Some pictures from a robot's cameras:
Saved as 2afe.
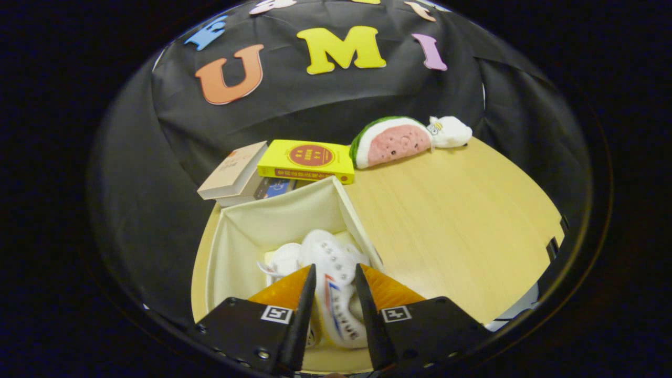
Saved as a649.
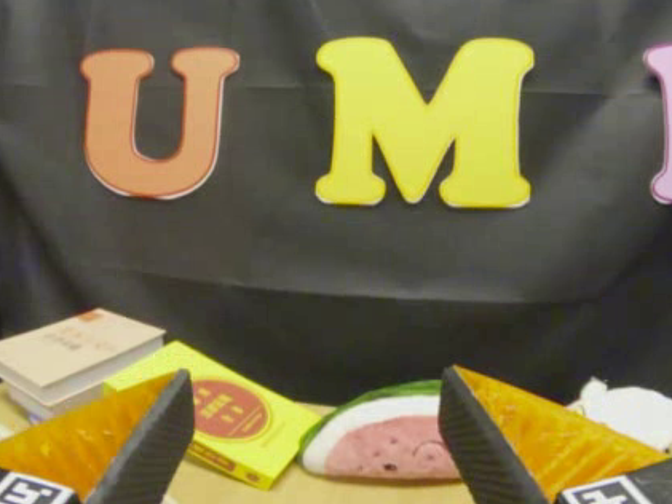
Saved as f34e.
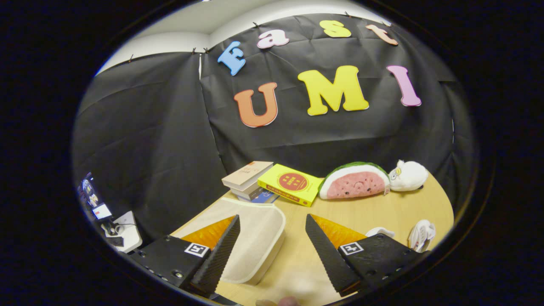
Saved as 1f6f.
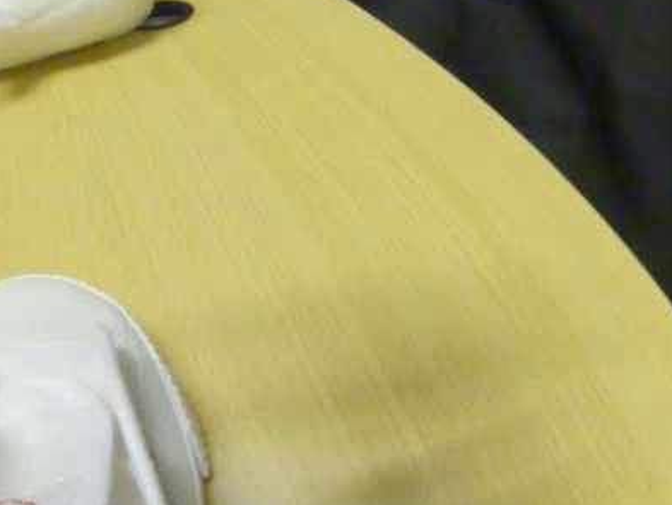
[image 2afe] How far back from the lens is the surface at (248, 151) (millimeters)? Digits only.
532
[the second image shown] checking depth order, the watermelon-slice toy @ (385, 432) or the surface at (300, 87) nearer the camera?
watermelon-slice toy @ (385, 432)
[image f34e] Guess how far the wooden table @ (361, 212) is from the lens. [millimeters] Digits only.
372
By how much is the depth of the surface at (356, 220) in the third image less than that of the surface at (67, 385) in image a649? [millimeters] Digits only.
284
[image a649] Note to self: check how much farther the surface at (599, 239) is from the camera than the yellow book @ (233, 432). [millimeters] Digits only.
155
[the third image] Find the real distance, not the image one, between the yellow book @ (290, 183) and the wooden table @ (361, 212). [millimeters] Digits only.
330
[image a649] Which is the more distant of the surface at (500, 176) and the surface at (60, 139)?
surface at (60, 139)
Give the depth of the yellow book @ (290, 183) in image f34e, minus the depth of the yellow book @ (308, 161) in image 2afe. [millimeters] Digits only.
115
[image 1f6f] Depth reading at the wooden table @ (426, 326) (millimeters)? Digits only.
213
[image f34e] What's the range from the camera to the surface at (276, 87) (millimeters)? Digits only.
762
